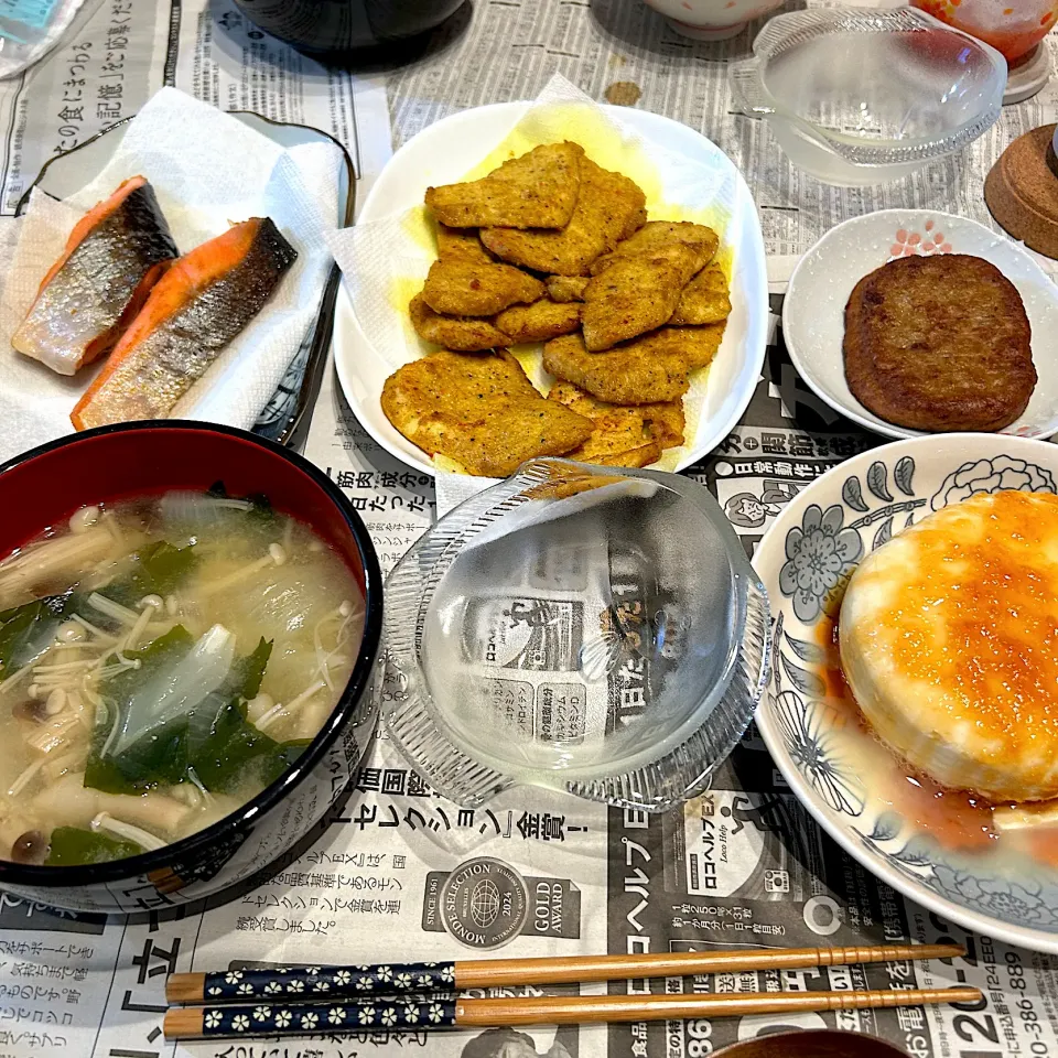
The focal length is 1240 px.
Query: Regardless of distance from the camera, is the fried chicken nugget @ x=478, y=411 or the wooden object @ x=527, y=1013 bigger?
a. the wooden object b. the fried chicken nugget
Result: a
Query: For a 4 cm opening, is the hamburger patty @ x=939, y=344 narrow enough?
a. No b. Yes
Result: a
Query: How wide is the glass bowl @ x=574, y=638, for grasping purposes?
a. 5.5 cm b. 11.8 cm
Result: b
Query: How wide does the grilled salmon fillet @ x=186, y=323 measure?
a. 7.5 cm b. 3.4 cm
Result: b
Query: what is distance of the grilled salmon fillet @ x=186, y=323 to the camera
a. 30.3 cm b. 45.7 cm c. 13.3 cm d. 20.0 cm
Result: b
